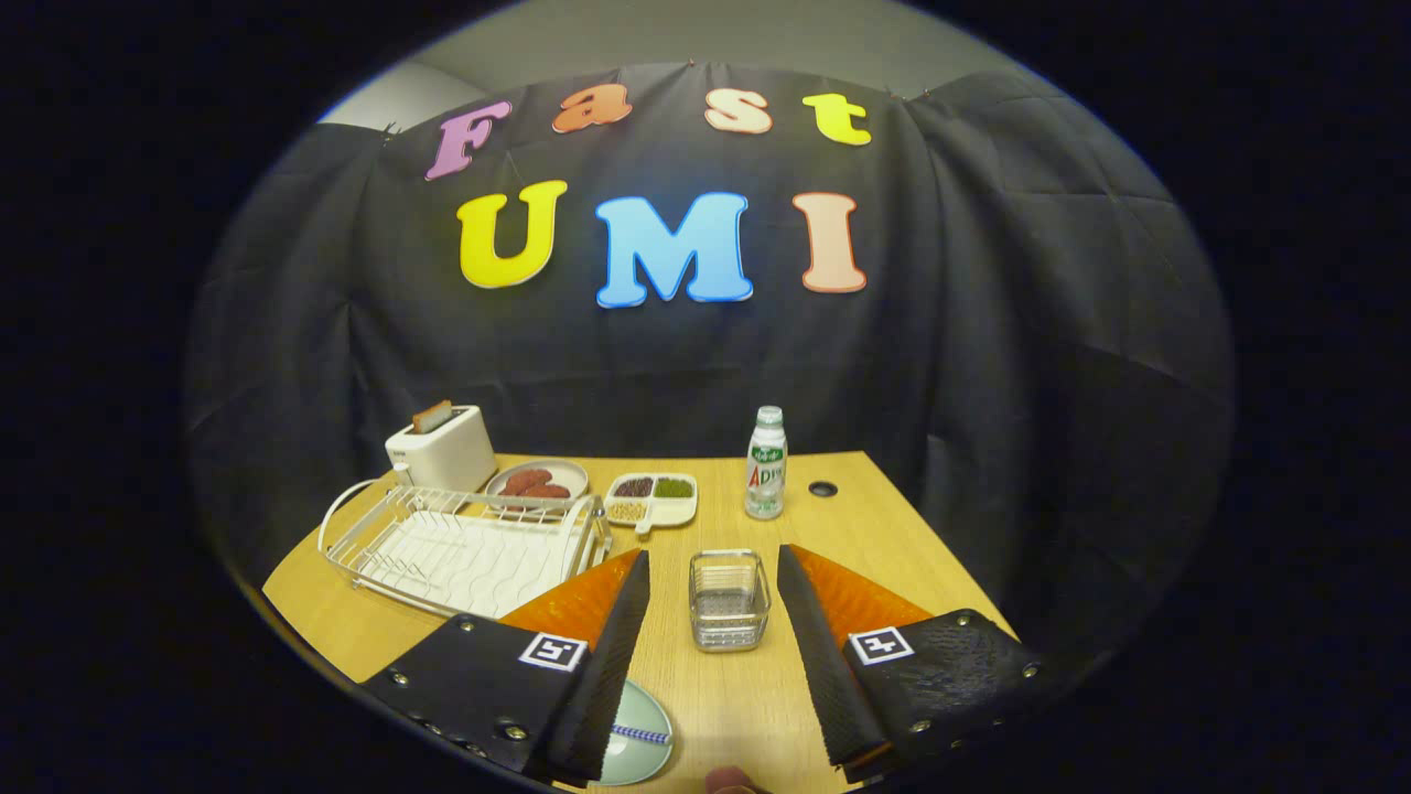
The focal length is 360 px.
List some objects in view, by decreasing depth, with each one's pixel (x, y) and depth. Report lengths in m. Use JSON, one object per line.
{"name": "pink letter", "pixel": [832, 268], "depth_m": 0.733}
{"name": "blue letter", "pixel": [708, 233], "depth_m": 0.689}
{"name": "round plate", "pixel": [566, 473], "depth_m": 0.662}
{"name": "yellow letter", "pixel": [481, 265], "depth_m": 0.652}
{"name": "white divided plate", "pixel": [664, 512], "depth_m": 0.546}
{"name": "white toaster", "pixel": [458, 454], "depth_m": 0.522}
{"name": "bread slice", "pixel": [428, 420], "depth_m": 0.507}
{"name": "white plastic bottle", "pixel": [766, 454], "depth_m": 0.496}
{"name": "metal wire basket", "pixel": [730, 596], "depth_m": 0.351}

